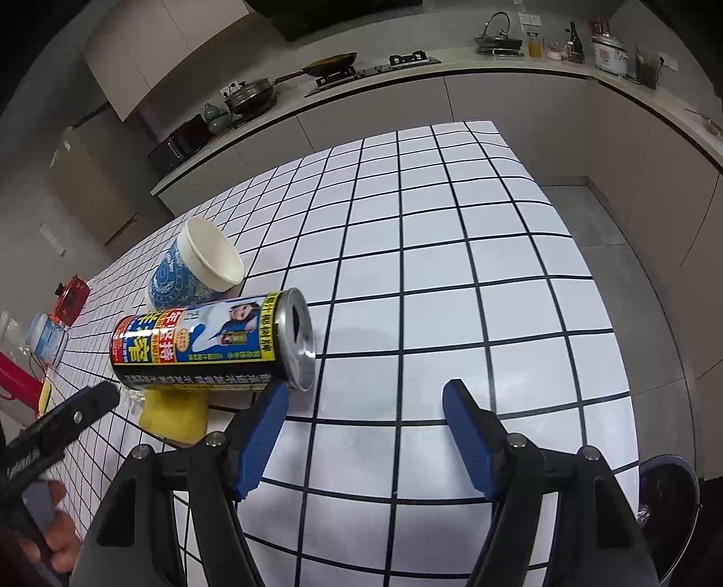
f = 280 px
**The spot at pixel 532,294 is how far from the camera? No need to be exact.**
It's roughly 14 centimeters from the lens.

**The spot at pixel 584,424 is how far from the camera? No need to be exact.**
It's roughly 9 centimeters from the lens.

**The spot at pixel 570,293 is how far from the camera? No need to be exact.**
It's roughly 13 centimeters from the lens.

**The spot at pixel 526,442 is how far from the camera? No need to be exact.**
It's roughly 7 centimeters from the lens.

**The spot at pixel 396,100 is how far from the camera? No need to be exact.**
It's roughly 105 centimeters from the lens.

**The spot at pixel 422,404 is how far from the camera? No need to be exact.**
It's roughly 13 centimeters from the lens.

